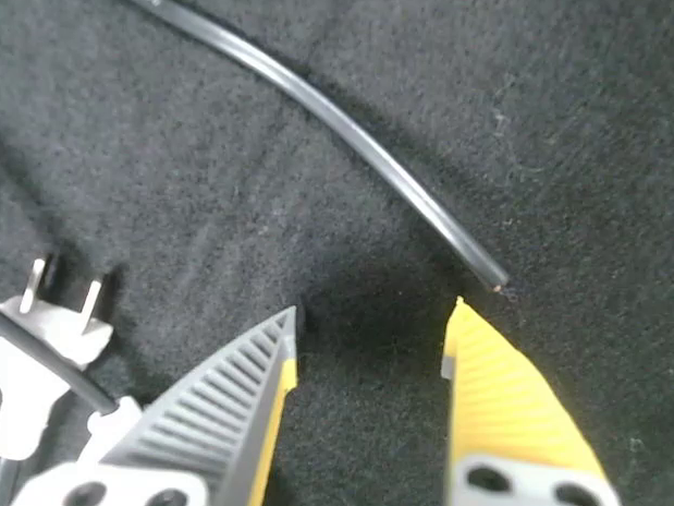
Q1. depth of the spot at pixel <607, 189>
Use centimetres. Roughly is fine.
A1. 11

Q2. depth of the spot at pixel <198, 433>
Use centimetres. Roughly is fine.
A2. 9

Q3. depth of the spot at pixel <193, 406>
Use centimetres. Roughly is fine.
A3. 9

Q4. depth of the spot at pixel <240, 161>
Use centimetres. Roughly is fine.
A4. 11

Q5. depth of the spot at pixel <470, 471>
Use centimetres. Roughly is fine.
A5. 8

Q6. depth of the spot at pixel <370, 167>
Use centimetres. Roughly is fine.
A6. 11

